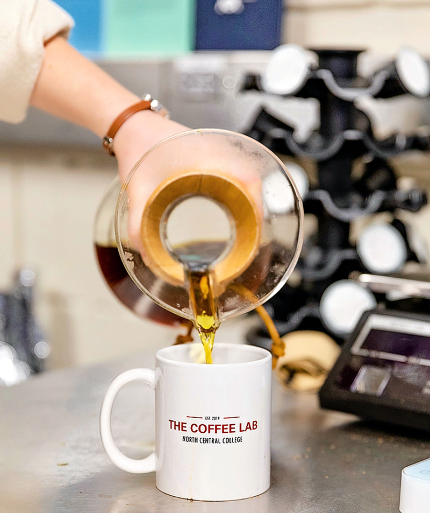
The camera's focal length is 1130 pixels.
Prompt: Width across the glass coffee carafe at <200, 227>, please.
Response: 13.9 cm.

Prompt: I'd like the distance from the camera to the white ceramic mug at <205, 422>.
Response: 77.3 cm.

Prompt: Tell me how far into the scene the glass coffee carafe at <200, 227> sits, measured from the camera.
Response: 88.9 cm.

